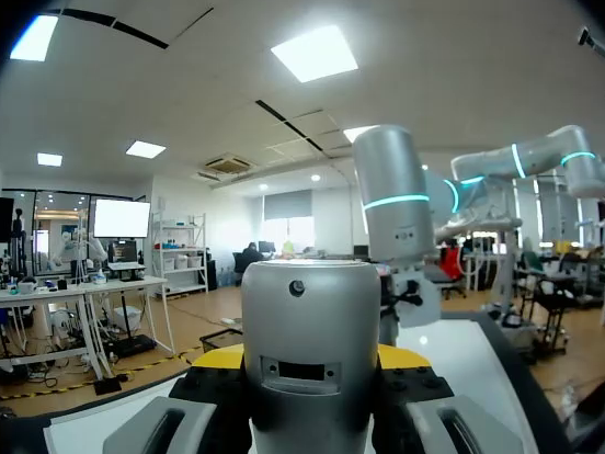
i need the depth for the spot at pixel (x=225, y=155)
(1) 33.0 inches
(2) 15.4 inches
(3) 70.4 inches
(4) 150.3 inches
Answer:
(4) 150.3 inches
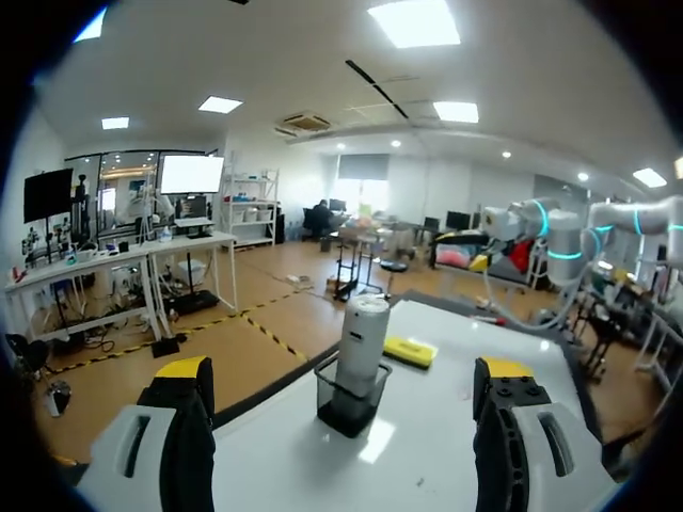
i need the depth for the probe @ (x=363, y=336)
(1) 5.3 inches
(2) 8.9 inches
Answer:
(2) 8.9 inches
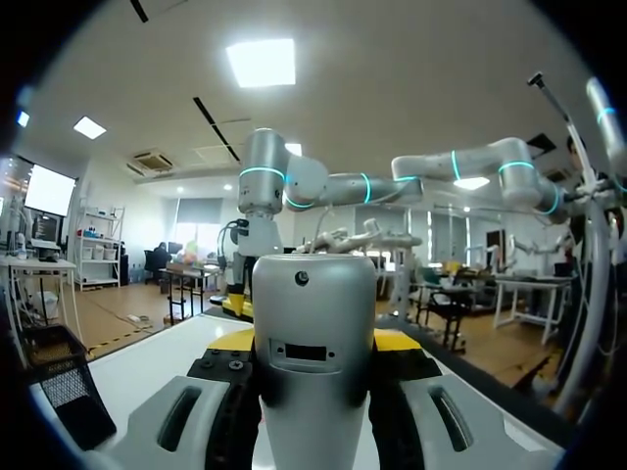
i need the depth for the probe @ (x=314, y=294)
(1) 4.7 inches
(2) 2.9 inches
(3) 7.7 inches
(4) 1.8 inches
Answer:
(2) 2.9 inches
